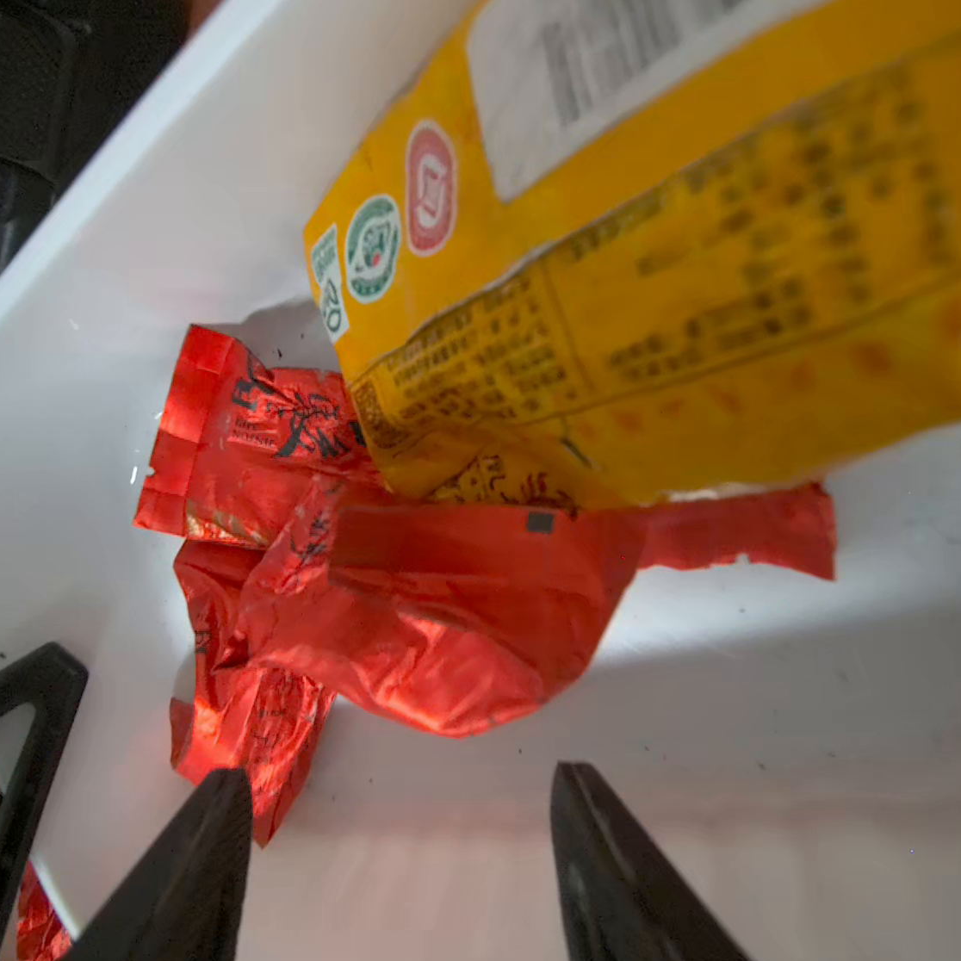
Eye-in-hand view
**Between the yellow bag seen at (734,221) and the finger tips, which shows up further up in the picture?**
the yellow bag seen at (734,221)

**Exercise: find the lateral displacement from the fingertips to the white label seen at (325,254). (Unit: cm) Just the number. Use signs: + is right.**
-1.6

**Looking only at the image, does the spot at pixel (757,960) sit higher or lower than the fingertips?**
lower

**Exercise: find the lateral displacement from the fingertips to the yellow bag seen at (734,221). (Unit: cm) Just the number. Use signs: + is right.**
+3.2

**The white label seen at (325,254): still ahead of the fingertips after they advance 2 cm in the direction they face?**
yes

